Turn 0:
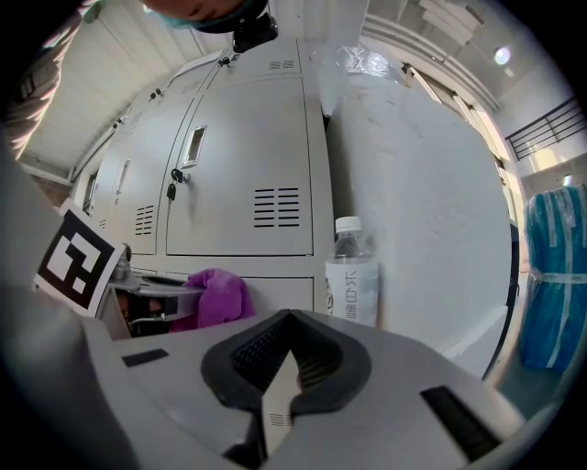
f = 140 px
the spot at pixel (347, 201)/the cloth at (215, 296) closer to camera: the cloth at (215, 296)
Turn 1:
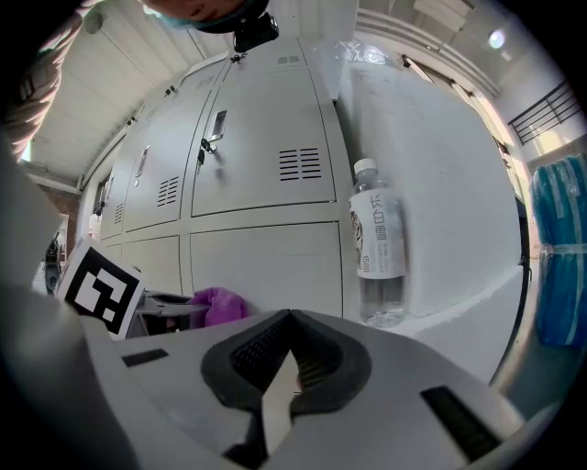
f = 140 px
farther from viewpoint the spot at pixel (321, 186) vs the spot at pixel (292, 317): the spot at pixel (321, 186)
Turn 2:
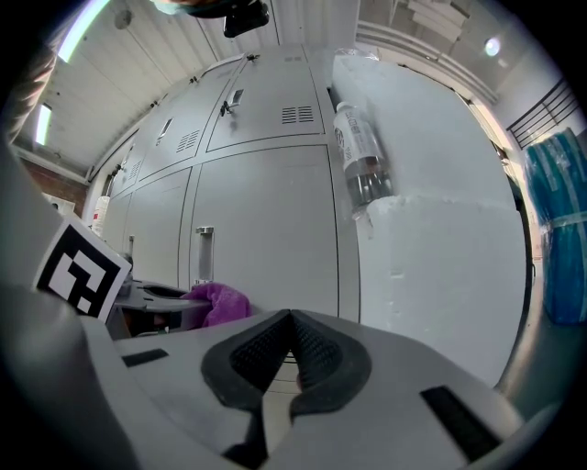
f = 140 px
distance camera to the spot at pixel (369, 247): 15.6 cm
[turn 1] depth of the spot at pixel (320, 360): 6.6 cm
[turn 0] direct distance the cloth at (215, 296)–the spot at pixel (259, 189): 15.6 cm
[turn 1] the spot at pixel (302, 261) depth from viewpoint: 19.8 cm
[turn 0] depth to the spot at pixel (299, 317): 9.4 cm
